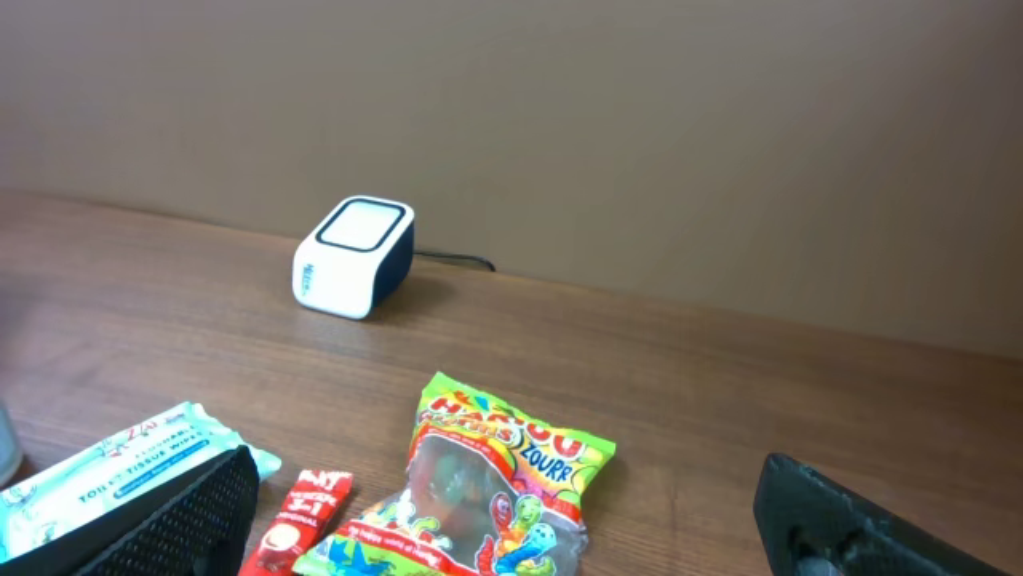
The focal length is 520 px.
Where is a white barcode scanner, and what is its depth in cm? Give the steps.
Location: (354, 255)
Opposite edges: (302, 242), (408, 269)
Size in the image = √((408 - 302)² + (269 - 242)²) = 109 px
True size ≈ 10.9 cm
Distance = focal length · true size / size in the image = 520 · 10.9 / 109 = 52.0 cm
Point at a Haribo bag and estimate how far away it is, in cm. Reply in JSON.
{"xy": [486, 479], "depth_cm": 29.5}
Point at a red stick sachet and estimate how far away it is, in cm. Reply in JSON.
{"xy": [296, 520], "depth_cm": 28.2}
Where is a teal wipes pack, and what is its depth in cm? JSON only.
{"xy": [96, 471], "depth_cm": 26.1}
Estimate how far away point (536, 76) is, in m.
0.548
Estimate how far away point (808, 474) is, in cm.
8.1
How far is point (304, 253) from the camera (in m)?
0.503
